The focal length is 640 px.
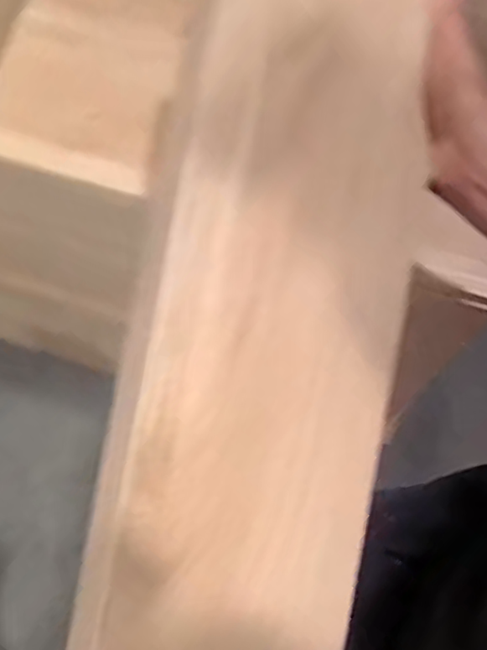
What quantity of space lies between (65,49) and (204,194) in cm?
43.2

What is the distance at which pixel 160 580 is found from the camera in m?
0.333

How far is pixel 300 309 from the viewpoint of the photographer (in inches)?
15.51

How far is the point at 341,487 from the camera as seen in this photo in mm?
406

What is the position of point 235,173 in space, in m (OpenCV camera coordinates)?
(-0.005, -0.082, 0.384)

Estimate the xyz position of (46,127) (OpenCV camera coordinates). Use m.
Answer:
(-0.196, -0.187, 0.678)

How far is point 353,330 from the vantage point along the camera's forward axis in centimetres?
41.2

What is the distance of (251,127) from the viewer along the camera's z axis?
39.2 cm

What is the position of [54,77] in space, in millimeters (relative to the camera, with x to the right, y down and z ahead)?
(-192, -242, 704)

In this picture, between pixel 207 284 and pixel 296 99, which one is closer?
pixel 207 284

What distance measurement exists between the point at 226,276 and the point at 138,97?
39.1 cm

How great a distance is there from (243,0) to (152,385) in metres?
0.224

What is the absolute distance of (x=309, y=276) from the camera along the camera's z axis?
0.401 meters

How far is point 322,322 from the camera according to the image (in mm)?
401

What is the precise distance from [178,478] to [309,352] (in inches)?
4.46

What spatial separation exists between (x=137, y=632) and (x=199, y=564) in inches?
1.98

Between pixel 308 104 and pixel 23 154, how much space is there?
34.6 centimetres

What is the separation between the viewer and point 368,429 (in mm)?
424

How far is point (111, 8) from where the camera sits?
28.80 inches

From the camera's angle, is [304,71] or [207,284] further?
[304,71]
